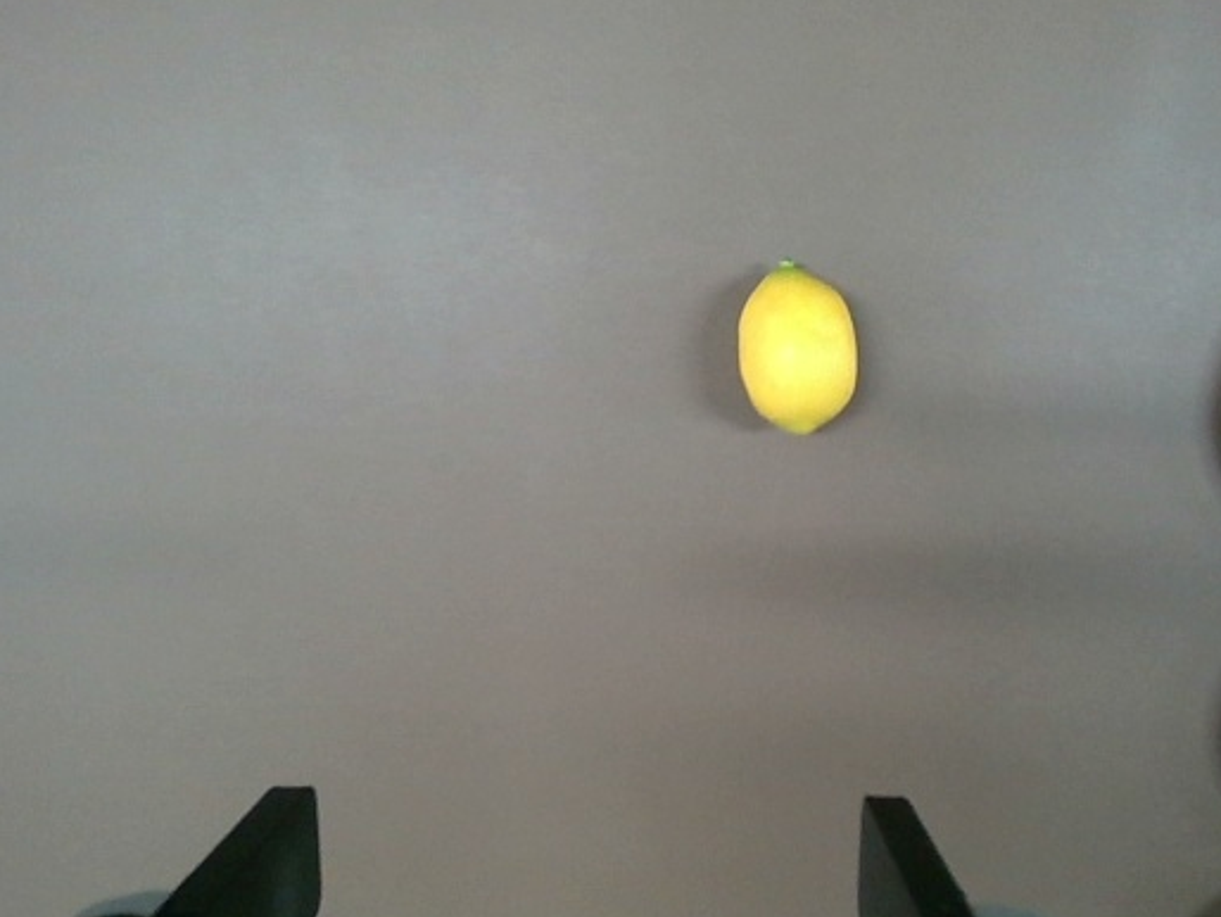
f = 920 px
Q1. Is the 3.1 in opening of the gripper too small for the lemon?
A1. no

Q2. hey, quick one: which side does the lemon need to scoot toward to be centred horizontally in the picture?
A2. left

